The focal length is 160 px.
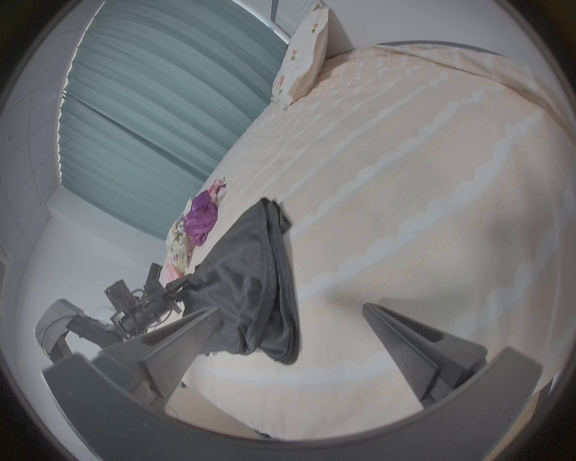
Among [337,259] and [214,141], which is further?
[214,141]

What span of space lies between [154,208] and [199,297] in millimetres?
2406

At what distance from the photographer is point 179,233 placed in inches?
20.56

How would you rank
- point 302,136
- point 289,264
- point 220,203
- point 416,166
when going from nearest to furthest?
point 416,166, point 289,264, point 302,136, point 220,203

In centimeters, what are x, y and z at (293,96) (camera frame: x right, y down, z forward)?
(2.0, -45.9, 42.9)

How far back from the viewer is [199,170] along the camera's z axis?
1563mm

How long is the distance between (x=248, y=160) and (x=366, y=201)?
47.2cm

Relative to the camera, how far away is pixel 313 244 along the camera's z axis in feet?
0.542

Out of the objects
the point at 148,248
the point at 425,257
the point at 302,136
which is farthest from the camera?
the point at 148,248

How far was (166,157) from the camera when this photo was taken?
135.3cm

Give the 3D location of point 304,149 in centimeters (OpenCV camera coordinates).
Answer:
(3.1, -15.1, 26.8)

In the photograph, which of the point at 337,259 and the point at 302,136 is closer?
the point at 337,259

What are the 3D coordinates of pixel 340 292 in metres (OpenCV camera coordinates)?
(0.044, 0.052, 0.121)

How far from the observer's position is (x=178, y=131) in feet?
3.886

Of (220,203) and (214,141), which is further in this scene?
(214,141)

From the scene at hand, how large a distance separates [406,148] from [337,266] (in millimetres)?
141

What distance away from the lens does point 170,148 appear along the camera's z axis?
1.290 m

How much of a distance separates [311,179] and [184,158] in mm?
1822

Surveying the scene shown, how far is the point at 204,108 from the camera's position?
1.090 meters

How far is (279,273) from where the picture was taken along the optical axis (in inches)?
6.88

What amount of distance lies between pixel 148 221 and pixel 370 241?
2973 millimetres

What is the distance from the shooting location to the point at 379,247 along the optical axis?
0.372ft

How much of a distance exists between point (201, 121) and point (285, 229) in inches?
64.55
